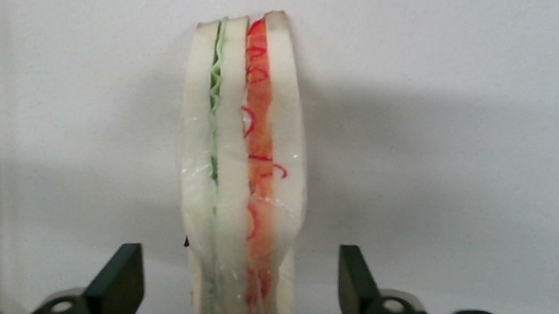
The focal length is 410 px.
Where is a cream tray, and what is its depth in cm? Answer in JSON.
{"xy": [441, 77], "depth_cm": 21.8}
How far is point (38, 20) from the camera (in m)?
0.210
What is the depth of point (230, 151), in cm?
16.0
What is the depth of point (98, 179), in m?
0.233
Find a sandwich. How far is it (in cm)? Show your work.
Pixel: (242, 184)
Edges: (182, 195), (306, 190)
Apparent size = √((306 - 182)² + (195 - 190)²) = 124 px
True size ≈ 4.6 cm
Depth = focal length × true size / apparent size = 410 × 4.6 / 124 = 15.2 cm
